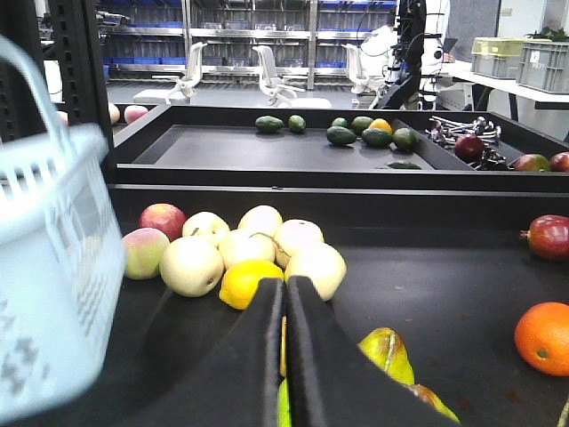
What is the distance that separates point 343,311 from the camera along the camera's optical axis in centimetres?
58.6

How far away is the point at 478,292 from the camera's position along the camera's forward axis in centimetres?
63.7

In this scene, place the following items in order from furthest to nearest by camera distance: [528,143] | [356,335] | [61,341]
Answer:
[528,143] → [356,335] → [61,341]

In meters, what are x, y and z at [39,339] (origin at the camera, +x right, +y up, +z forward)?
(-0.172, -0.098, 0.313)

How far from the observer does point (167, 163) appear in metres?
1.14

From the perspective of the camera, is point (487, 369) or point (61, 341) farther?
point (487, 369)

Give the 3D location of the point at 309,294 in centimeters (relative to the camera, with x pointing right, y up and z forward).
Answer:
(0.6, -2.2, 10.5)

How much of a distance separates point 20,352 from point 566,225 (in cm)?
73.8

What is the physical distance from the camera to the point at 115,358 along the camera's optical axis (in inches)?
19.70

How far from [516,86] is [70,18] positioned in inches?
86.88

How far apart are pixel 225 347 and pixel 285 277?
519mm

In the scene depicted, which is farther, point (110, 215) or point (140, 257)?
point (140, 257)

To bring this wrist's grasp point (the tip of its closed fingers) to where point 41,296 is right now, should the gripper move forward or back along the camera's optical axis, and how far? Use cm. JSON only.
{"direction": "forward", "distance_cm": 18.2}

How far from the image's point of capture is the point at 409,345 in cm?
52.6

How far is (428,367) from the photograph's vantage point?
0.49 metres

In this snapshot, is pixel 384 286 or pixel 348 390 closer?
pixel 348 390

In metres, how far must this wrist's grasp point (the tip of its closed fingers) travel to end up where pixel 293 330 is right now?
0.02

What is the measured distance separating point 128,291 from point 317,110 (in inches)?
42.50

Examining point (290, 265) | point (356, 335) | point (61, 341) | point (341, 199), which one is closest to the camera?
point (61, 341)

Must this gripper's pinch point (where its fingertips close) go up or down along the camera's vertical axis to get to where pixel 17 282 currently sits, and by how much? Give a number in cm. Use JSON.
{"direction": "down", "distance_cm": 2.4}

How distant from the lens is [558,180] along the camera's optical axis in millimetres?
897

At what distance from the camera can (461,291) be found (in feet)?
2.10

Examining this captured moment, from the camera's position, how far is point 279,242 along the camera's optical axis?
0.66 m

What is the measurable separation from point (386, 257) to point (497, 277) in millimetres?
167

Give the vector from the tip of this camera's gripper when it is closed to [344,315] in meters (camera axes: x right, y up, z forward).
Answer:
(0.081, -0.121, 0.457)

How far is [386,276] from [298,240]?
0.15m

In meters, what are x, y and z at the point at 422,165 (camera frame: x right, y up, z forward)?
(0.380, 0.096, 1.198)
